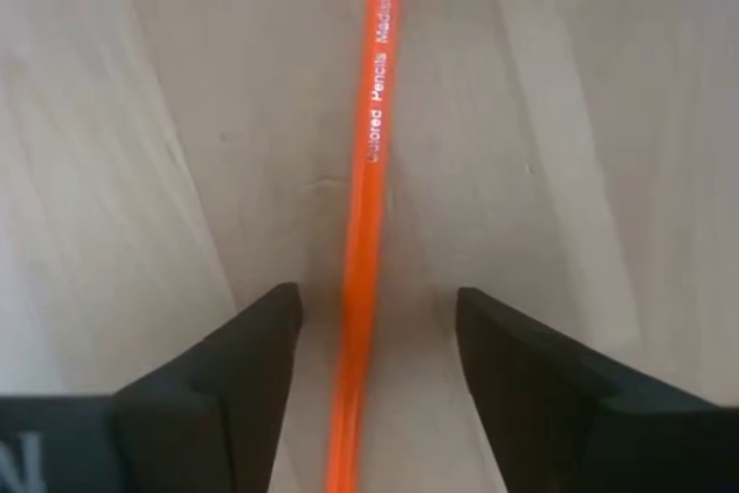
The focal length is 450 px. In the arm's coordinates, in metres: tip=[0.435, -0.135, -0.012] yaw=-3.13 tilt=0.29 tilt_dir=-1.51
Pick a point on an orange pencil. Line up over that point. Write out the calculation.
Orange pencil: at (353, 354)
Spot straight below the gripper: (374, 322)
Offset right in the image ~ -0.005 m
Offset up in the image ~ -0.005 m
Image right, in the arm's axes = (cos(yaw), sin(yaw)) = (cos(-3.13), sin(-3.13)) = (-1.000, -0.012)
Image up, in the arm's axes = (-sin(yaw), cos(yaw)) = (0.012, -1.000)
Move = offset right * image right + offset up * image up = -0.005 * (-1.000, -0.012) + (-0.005) * (0.012, -1.000) = (0.005, 0.005) m
New position = tip + move = (0.435, -0.135) + (0.005, 0.005) = (0.440, -0.130) m
Length of the move = sqrt(0.005**2 + 0.005**2) = 0.007 m
Lined up already (within 0.02 m)? 0.007 < 0.02, so yes
